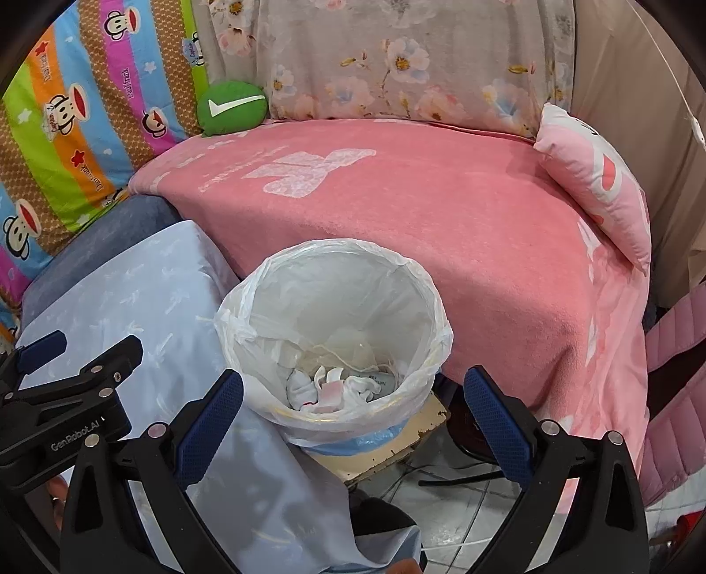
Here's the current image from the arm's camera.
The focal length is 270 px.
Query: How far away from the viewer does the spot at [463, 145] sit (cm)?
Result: Depth: 59.4 cm.
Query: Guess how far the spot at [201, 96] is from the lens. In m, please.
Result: Approximately 0.892 m.
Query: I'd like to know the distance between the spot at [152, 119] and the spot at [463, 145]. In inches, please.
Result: approx 47.3 in
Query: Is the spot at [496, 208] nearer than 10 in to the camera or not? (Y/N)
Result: N
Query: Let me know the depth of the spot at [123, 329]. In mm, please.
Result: Depth: 305 mm.
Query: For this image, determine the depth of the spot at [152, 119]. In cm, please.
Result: The depth is 72.8 cm.
